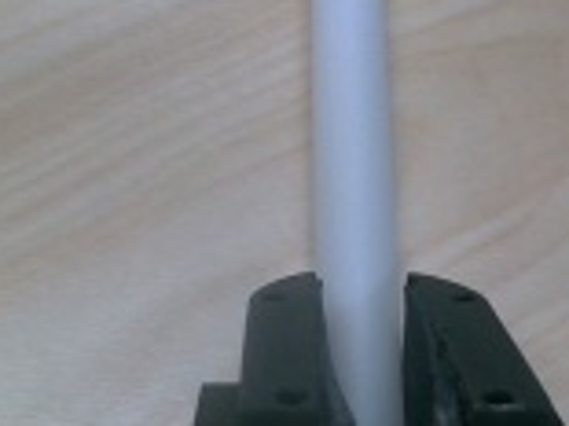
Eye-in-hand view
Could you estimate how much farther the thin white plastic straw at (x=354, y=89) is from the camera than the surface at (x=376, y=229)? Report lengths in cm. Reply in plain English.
Roughly 2.7cm farther from the camera.
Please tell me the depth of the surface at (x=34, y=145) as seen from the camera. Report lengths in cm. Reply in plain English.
12.8cm from the camera.
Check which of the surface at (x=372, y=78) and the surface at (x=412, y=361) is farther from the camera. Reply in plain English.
My answer is the surface at (x=372, y=78).
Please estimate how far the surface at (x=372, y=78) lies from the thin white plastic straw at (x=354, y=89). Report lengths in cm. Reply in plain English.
Around 0.4cm, point to point.
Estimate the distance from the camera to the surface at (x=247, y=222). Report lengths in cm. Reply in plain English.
Depth: 12.3cm.
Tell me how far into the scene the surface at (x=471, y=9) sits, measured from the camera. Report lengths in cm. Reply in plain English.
Somewhere near 14.4cm.
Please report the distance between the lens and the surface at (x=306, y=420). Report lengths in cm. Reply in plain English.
Roughly 7.3cm from the viewpoint.
